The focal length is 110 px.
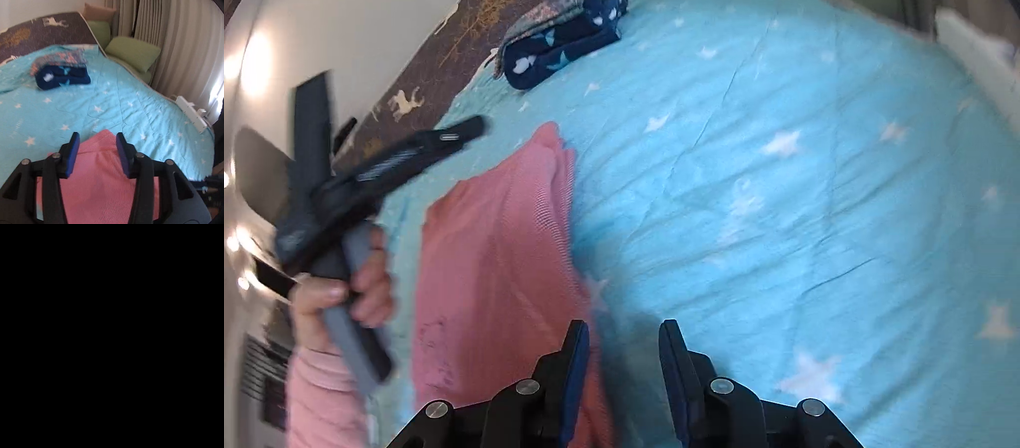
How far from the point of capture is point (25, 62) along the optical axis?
0.434 m

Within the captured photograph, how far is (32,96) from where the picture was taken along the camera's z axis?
0.870 feet

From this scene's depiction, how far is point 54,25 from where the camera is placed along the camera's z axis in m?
0.586

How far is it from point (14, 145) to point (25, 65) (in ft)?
1.814

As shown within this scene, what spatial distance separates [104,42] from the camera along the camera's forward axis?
0.965 metres

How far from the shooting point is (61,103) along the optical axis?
0.265 metres

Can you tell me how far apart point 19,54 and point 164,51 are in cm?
121.2

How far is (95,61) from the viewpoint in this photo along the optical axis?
61.2cm

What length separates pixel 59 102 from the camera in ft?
0.875

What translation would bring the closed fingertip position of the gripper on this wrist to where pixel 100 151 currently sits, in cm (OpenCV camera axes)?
(-0.1, 3.5, 4.3)

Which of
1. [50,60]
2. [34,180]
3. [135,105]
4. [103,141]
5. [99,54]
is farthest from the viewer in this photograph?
[99,54]

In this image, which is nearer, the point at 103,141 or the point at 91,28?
the point at 103,141

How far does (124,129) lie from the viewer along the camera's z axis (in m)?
0.241

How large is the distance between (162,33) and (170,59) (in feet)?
0.887

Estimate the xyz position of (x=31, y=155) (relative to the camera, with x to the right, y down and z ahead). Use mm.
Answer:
(-159, 90, 152)

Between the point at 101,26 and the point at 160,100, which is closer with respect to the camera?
the point at 160,100

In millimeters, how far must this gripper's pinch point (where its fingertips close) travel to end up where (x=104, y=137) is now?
63

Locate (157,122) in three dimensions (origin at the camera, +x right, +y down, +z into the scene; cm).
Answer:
(14.4, 3.1, 30.8)

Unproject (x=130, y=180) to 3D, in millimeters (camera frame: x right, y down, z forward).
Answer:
(30, 102, 131)

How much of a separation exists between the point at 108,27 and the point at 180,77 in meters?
0.935

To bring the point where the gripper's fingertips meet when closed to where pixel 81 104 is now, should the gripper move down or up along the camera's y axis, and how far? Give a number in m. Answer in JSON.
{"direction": "up", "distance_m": 0.054}

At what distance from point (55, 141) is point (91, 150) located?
0.264 ft

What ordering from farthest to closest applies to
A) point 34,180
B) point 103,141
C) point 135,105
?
point 135,105
point 103,141
point 34,180

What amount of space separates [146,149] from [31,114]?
29.8 centimetres

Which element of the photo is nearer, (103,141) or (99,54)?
(103,141)

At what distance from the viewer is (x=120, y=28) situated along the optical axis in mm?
935

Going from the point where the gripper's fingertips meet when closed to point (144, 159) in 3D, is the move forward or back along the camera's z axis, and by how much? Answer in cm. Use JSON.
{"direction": "back", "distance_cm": 5.7}
